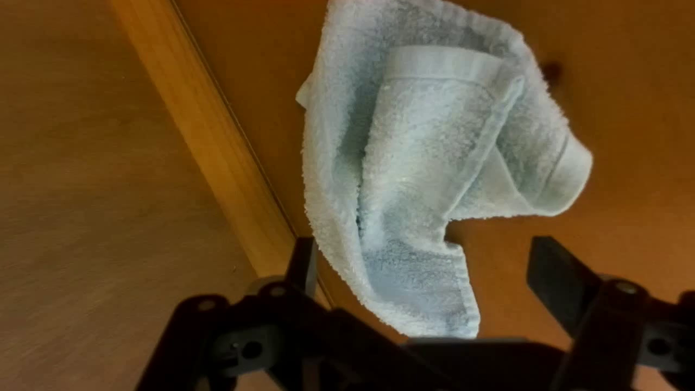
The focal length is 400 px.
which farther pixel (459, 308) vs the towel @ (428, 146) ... pixel (459, 308)
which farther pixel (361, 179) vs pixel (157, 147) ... pixel (157, 147)
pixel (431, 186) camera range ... 0.198 m
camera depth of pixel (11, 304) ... 0.195 m
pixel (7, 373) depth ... 0.187 m
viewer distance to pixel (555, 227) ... 0.187 m
